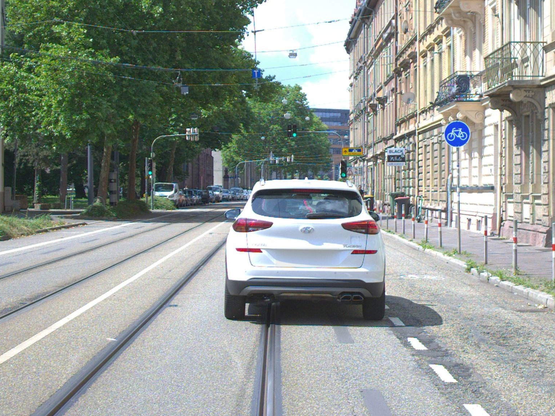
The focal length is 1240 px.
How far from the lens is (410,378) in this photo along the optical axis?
1010 centimetres

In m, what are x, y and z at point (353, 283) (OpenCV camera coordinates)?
(0.81, 0.81, 13.33)

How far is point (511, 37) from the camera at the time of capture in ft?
118

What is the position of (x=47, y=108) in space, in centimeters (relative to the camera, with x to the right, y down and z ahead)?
(-1079, -463, 5824)

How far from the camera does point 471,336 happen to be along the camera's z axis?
43.2 feet

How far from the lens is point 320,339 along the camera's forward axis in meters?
12.6

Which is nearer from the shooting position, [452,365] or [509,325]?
[452,365]

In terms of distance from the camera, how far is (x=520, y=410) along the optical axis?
881 centimetres

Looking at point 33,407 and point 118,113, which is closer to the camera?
point 33,407

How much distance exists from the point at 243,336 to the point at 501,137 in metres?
26.4

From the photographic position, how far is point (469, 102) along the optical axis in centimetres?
3892

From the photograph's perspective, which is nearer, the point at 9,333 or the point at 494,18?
the point at 9,333

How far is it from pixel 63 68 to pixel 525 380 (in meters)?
46.1

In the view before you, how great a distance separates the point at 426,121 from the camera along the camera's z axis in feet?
196

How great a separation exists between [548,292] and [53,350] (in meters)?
8.72

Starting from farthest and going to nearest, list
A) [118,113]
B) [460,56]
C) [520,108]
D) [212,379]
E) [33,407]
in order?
[118,113] > [460,56] > [520,108] > [212,379] > [33,407]

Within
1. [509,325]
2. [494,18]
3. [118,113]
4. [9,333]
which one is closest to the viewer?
[9,333]

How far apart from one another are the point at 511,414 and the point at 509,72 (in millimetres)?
28508

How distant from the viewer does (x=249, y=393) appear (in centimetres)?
921

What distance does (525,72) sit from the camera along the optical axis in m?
33.9

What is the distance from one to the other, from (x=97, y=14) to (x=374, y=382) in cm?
4743

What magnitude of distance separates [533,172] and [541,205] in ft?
4.84

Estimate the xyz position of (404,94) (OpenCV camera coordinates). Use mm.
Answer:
(7337, -6547, 71507)
